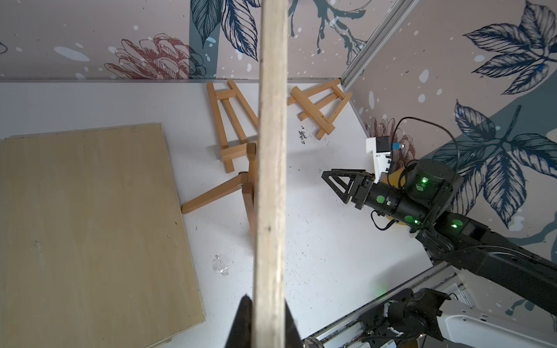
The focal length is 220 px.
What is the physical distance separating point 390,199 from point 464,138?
381mm

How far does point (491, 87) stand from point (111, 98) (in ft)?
3.15

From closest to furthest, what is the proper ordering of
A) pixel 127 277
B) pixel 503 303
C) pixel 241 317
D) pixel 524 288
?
pixel 241 317
pixel 524 288
pixel 127 277
pixel 503 303

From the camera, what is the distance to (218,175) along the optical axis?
0.58 meters

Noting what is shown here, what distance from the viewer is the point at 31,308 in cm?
34.0

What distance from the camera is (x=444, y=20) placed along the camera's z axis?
2.221 ft

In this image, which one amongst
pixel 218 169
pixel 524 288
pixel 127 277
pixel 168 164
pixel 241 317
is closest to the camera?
pixel 241 317

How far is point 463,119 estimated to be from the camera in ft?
2.18

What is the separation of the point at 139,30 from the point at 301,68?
1.786 ft

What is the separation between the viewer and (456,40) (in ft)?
2.15

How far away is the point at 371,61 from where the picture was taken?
35.71 inches

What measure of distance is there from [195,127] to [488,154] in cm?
77.8

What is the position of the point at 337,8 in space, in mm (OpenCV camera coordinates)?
(178, -473, 713)

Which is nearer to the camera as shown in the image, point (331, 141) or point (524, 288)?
point (524, 288)

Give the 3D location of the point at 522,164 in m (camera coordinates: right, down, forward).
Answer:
(0.573, -0.021, 0.575)

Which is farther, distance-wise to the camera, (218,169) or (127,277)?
(218,169)

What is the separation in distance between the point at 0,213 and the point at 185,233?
327 mm

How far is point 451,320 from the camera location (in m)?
0.45

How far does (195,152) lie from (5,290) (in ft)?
1.36

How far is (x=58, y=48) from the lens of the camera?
1.618ft

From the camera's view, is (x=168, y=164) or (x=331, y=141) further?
(x=331, y=141)

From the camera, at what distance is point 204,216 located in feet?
1.72

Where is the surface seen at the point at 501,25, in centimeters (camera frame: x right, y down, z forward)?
(51.9, -32.5, 57.4)
